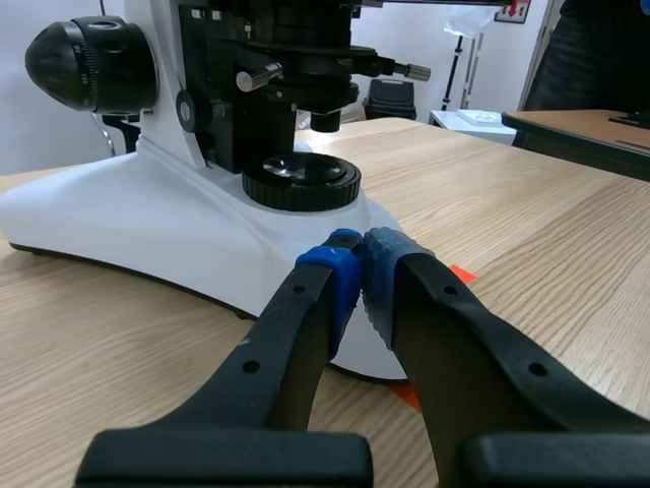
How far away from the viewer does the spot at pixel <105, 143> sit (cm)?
About 125.8 cm.
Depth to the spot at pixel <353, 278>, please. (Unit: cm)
About 13.0 cm.
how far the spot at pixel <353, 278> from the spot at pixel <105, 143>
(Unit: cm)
About 138.1 cm.
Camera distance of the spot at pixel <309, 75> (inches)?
About 7.0 in.
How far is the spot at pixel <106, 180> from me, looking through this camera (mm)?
About 252 mm.
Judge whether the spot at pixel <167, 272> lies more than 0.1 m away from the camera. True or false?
True.
